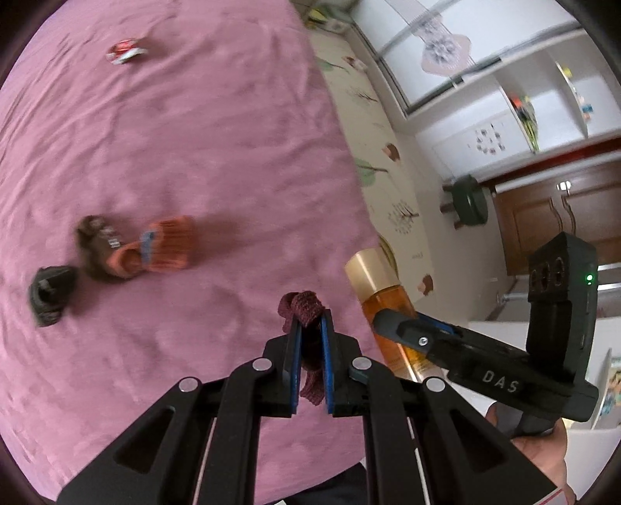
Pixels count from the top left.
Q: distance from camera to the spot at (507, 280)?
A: 1.97 metres
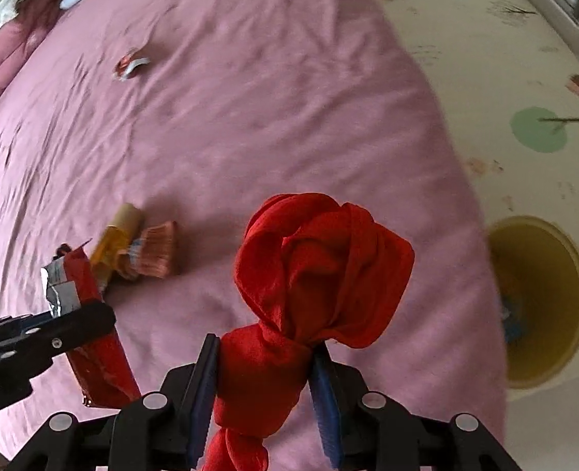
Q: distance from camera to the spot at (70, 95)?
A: 0.55 metres
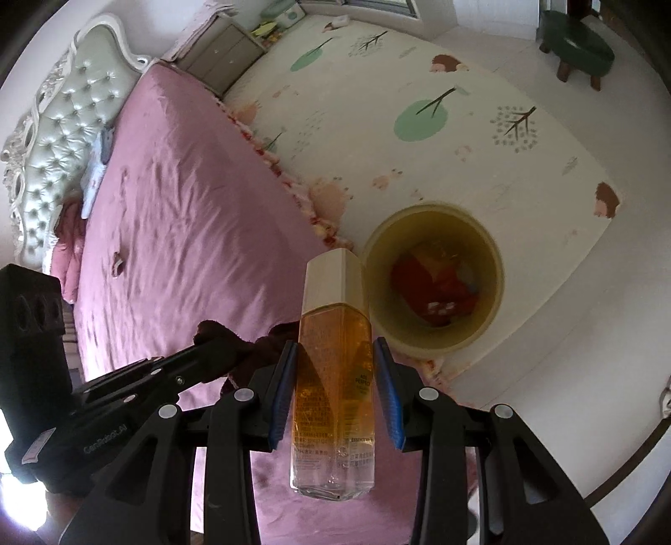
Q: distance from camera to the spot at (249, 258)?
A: 0.32 metres
